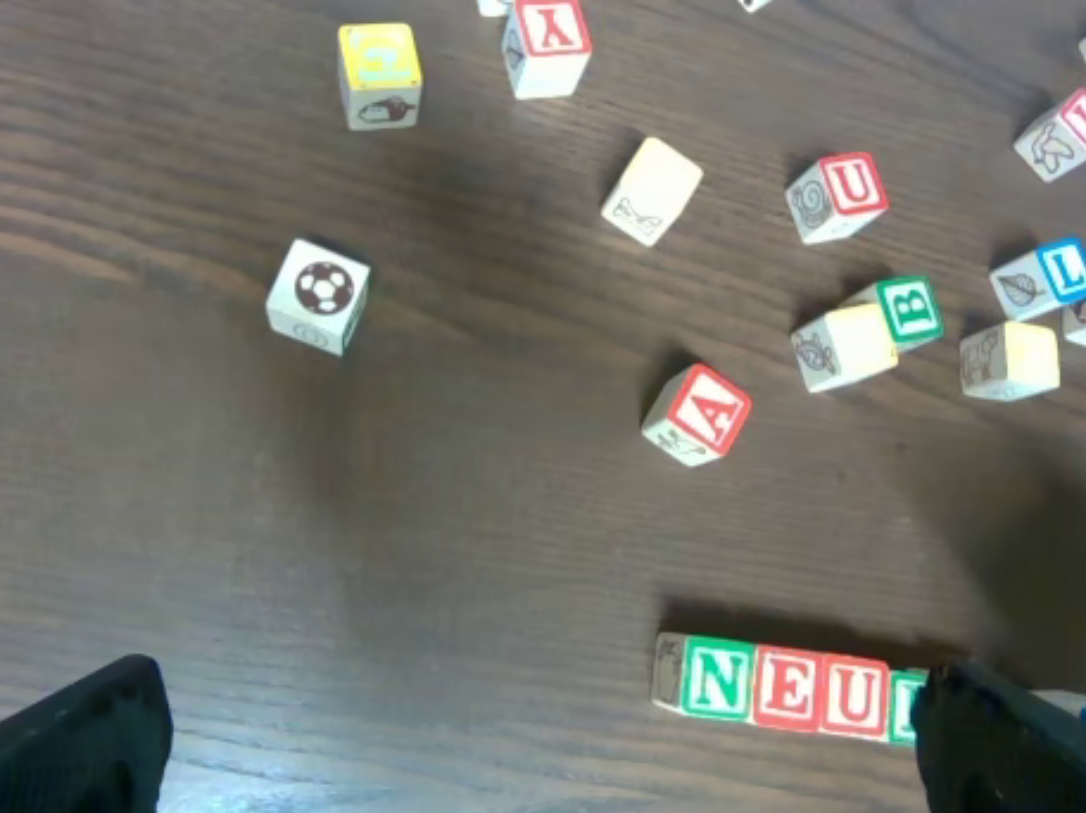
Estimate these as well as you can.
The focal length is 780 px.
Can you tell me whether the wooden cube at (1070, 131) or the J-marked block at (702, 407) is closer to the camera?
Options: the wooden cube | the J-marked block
the J-marked block
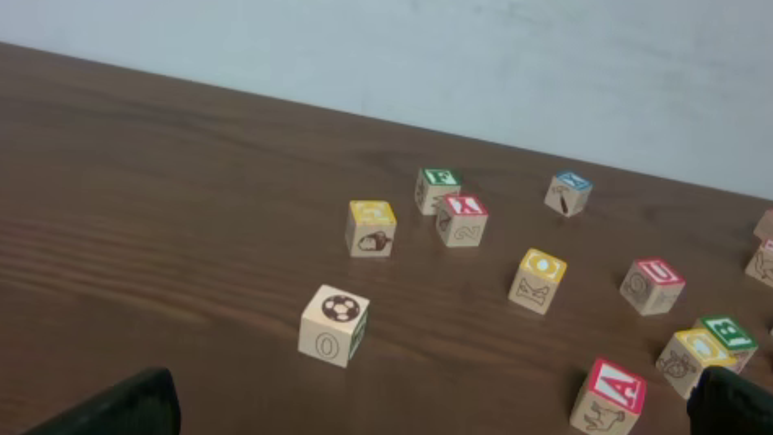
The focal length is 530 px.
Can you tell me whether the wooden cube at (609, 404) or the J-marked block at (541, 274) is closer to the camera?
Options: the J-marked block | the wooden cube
the wooden cube
